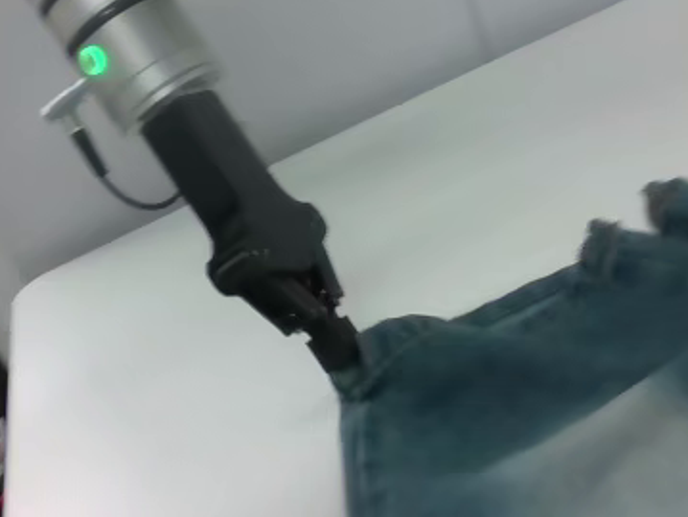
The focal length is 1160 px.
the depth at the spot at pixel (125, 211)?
87.6 centimetres
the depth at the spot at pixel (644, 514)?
42.3 centimetres
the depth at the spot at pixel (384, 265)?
66.4 centimetres
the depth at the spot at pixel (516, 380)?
51.5 centimetres
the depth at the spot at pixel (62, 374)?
70.3 centimetres
